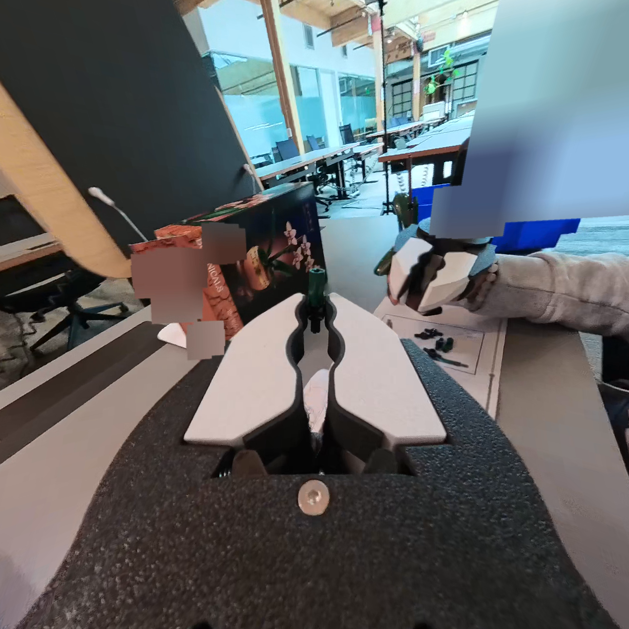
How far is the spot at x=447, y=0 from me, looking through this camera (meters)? 4.50
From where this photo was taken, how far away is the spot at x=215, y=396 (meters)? 0.07
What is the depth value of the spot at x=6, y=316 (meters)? 2.70
